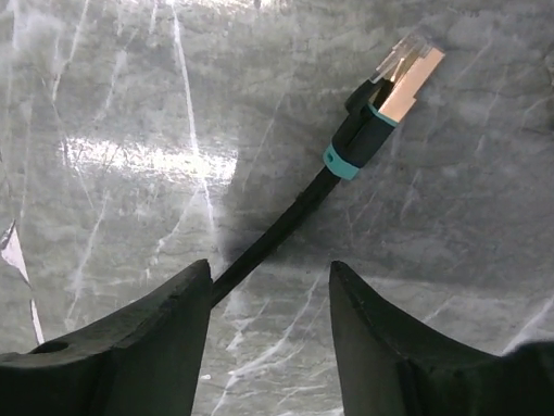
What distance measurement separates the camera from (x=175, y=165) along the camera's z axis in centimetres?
14.6

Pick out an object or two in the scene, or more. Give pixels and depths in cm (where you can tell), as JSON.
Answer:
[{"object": "cable", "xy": [287, 216]}, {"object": "plug", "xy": [395, 79], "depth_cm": 11.2}]

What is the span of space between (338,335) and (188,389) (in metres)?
0.04

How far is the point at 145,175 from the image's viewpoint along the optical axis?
5.88 inches

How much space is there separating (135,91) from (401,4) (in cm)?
8.3

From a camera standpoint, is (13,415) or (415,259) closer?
(13,415)

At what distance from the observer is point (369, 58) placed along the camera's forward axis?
0.12m

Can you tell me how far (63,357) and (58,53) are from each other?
10.5 cm

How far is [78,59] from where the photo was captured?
134 mm

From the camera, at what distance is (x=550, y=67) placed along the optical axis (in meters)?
0.12

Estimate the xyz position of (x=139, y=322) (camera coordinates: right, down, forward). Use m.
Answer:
(-0.029, 0.024, 0.091)

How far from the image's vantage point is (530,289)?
146 mm

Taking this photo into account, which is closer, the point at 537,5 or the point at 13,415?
the point at 13,415

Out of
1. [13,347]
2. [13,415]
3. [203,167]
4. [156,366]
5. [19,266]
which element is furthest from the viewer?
[13,347]

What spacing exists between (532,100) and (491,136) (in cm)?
1.4

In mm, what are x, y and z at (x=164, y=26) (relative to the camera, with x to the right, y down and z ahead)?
(-33, -53, 126)

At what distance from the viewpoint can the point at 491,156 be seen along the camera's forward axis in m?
0.13

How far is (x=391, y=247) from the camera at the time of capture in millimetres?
147
